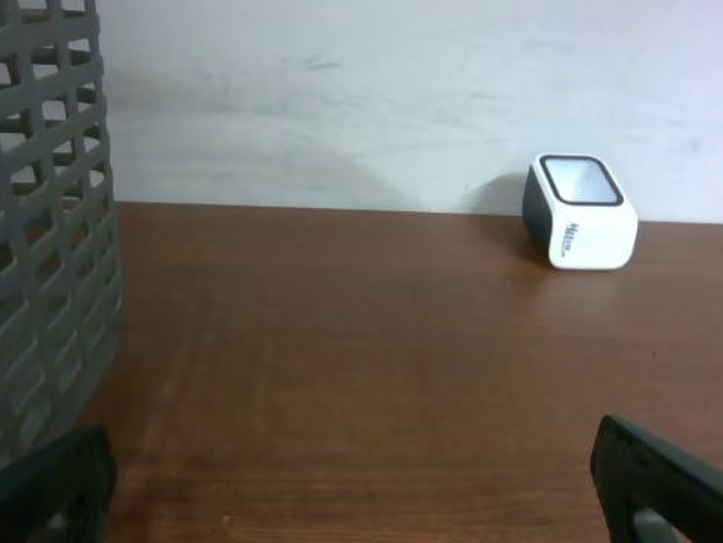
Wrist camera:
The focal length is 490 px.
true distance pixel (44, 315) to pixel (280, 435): 0.152m
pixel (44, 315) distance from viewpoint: 0.240m
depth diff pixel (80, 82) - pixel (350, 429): -0.058m
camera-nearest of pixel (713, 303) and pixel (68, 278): pixel (68, 278)
